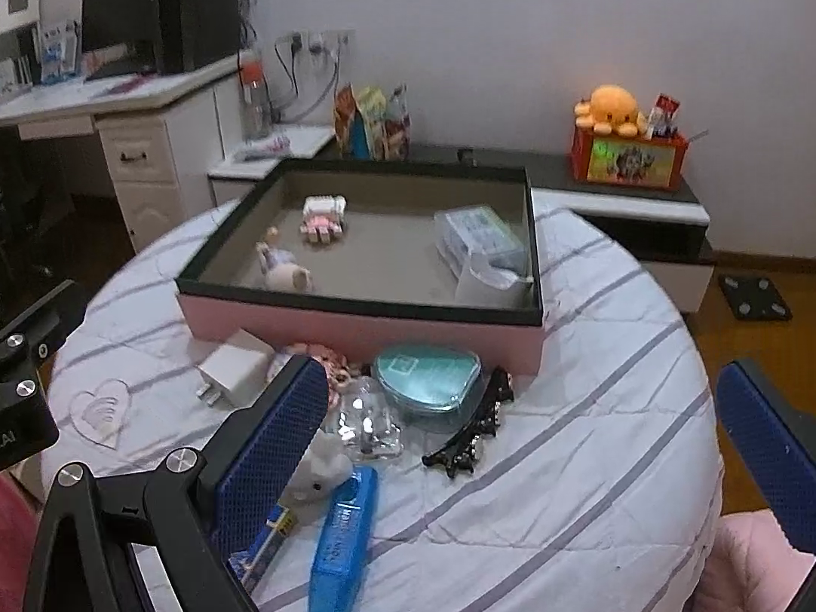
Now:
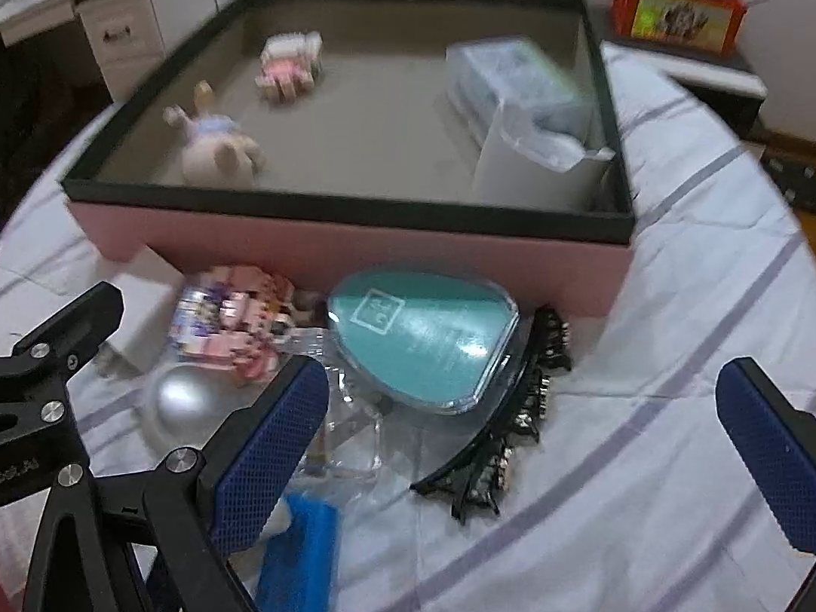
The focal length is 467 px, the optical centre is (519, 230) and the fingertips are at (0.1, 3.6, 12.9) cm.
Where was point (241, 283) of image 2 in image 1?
[315, 353]
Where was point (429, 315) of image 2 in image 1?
[432, 365]
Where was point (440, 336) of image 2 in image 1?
[438, 375]
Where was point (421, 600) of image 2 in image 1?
[428, 522]
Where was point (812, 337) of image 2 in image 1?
[681, 384]
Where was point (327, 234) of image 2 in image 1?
[367, 323]
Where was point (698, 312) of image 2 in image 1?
[596, 370]
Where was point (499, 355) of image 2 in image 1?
[472, 382]
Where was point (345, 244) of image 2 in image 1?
[378, 329]
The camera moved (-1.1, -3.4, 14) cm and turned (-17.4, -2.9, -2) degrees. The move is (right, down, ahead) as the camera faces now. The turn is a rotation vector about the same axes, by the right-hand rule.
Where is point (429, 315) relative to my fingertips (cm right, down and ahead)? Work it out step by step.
In image 1: (432, 365)
Lens distortion: too large to triangulate
Depth by eye: about 15.8 cm
Right of the camera = (x - centre x) * depth / focal length = (429 - 519) * 15.8 / 467 = -3.0 cm
Down from the camera = (y - centre y) * depth / focal length = (315 - 230) * 15.8 / 467 = 2.9 cm
From the fingertips = (right, down, depth) - fingertips = (-3.0, 2.9, 15.8) - (0.1, 3.6, 12.9) = (-3.1, -0.7, 2.9) cm
If I closed now, would that point be between the fingertips? no
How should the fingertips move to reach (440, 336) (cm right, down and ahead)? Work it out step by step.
In image 1: (438, 375)
Lens distortion: too large to triangulate
Depth by eye: about 15.3 cm
Right of the camera = (x - centre x) * depth / focal length = (440 - 519) * 15.3 / 467 = -2.6 cm
Down from the camera = (y - centre y) * depth / focal length = (336 - 230) * 15.3 / 467 = 3.5 cm
From the fingertips = (right, down, depth) - fingertips = (-2.6, 3.5, 15.3) - (0.1, 3.6, 12.9) = (-2.7, -0.1, 2.4) cm
If I closed now, would that point be between the fingertips? no
